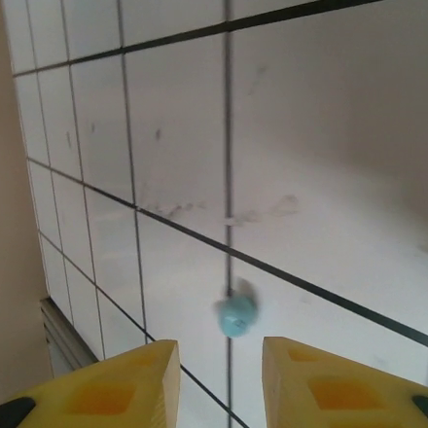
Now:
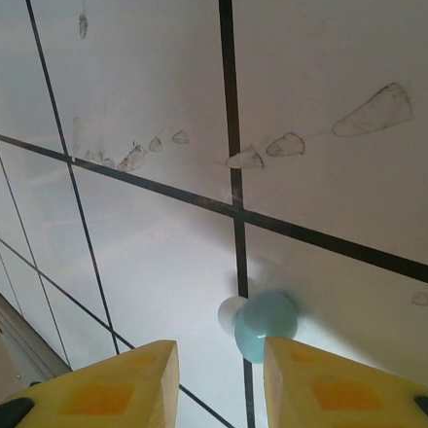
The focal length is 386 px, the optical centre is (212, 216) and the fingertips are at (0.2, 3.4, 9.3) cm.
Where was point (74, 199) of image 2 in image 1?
[134, 234]
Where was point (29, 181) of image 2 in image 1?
[104, 219]
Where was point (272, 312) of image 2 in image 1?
[242, 309]
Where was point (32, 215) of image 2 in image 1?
[101, 243]
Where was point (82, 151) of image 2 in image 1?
[145, 204]
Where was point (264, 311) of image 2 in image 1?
[235, 305]
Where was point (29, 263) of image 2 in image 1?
[90, 279]
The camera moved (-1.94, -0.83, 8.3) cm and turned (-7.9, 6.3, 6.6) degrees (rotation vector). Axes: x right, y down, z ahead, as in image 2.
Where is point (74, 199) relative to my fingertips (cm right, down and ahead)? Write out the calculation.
Same point in image 1: (134, 234)
Lens distortion: small, but the point shifts too little to triangulate reliably
Depth ≈ 18.3 cm
Right of the camera = (x - centre x) * depth / focal length = (74 - 212) * 18.3 / 386 = -6.5 cm
Down from the camera = (y - centre y) * depth / focal length = (199 - 216) * 18.3 / 386 = -0.8 cm
From the fingertips = (right, down, depth) - fingertips = (-6.5, -0.8, 18.3) - (0.2, 3.4, 9.3) = (-6.7, -4.2, 9.0) cm
Is that point where the fingertips would close? no
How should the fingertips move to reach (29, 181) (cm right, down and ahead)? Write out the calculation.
Same point in image 1: (104, 219)
Lens distortion: small
Corrected for the turn = (104, 219) rotated by (7.9, -6.3, -6.6) degrees = (54, 180)
Parallax in x = 54 - 29 = 25 px
Pixels from centre = 54 - 212 = -158 px
Depth = (focal length * move right - pixels from centre * move ahead) / parallax = (386 * (-1.94) - (-158) * 8.3) / 25 = (-748.84 - (-1311.4)) / 25 = 562.56 / 25 = 22.5 cm
Right of the camera = (x - centre x) * depth / focal length = (29 - 212) * 22.5 / 386 = -10.7 cm
Down from the camera = (y - centre y) * depth / focal length = (181 - 216) * 22.5 / 386 = -2.0 cm
From the fingertips = (right, down, depth) - fingertips = (-10.7, -2.0, 22.5) - (0.2, 3.4, 9.3) = (-10.9, -5.4, 13.2) cm
Is that point where the fingertips would close? no
